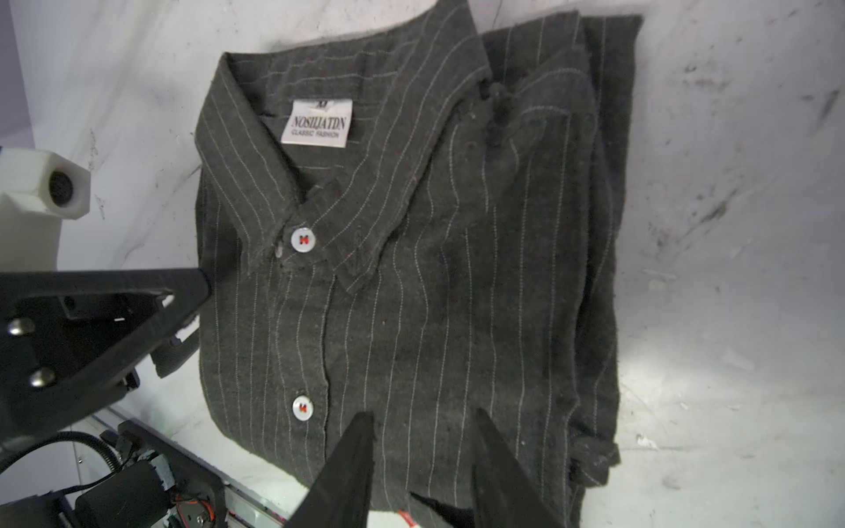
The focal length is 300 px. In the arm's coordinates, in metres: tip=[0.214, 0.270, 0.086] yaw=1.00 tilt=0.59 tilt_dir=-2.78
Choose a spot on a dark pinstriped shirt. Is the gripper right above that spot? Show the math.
Dark pinstriped shirt: at (441, 310)
Where the gripper would land: (455, 373)
Error right in the image ~ -0.006 m
Error up in the image ~ 0.025 m
Image right, in the arm's axes = (cos(yaw), sin(yaw)) = (cos(1.00), sin(1.00)) = (0.540, 0.841)
Image up, in the arm's axes = (-sin(yaw), cos(yaw)) = (-0.841, 0.540)
Move = error right * image right + error up * image up = -0.006 * (0.540, 0.841) + 0.025 * (-0.841, 0.540) = (-0.024, 0.008) m
New position = tip + move = (0.214, 0.270) + (-0.024, 0.008) = (0.190, 0.278) m
Length of the move = sqrt((-0.024)**2 + 0.008**2) = 0.025 m
Lined up (within 0.02 m)? 0.025 >= 0.02, so no
